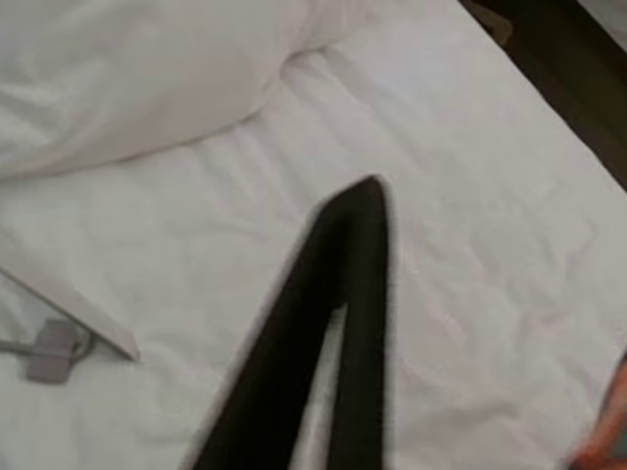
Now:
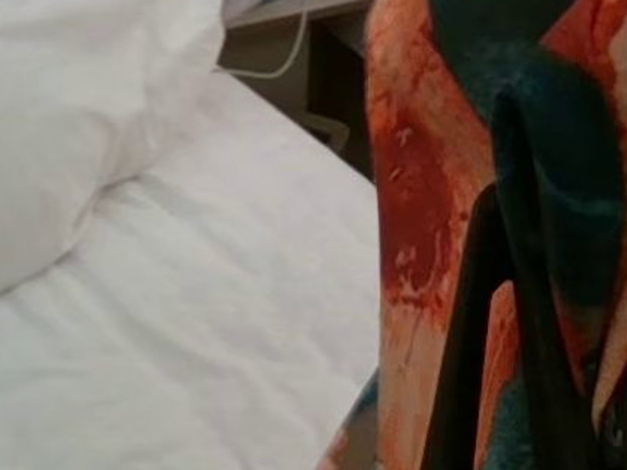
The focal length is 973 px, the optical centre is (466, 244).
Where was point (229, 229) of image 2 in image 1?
[404, 118]
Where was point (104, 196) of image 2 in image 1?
[290, 64]
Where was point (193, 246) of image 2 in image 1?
[369, 129]
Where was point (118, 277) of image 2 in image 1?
[298, 147]
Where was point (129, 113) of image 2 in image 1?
out of view
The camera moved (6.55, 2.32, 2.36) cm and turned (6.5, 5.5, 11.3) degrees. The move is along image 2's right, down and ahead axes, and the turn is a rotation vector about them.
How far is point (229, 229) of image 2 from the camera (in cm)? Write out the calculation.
In image 1: (404, 118)
Lens distortion: small
Corrected for the turn = (404, 118) rotated by (-6.5, -5.5, -11.3) degrees = (298, 251)
Disparity in x = 298 - 229 = 69 px
Pixels from centre = 298 - 466 = -168 px
Depth = (focal length × move right - pixels from centre × move ahead) / disparity = (973 × 6.55 - (-168) × 2.36) / 69 = (6373.15 - (-396.48)) / 69 = 6769.63 / 69 = 98.1 cm
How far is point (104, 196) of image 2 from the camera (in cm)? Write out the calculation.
In image 1: (290, 64)
Lens distortion: small
Corrected for the turn = (290, 64) rotated by (-6.5, -5.5, -11.3) degrees = (173, 220)
Disparity in x = 173 - 104 = 69 px
Pixels from centre = 173 - 466 = -293 px
Depth = (focal length × move right - pixels from centre × move ahead) / disparity = (973 × 6.55 - (-293) × 2.36) / 69 = (6373.15 - (-691.48)) / 69 = 7064.63 / 69 = 102.4 cm
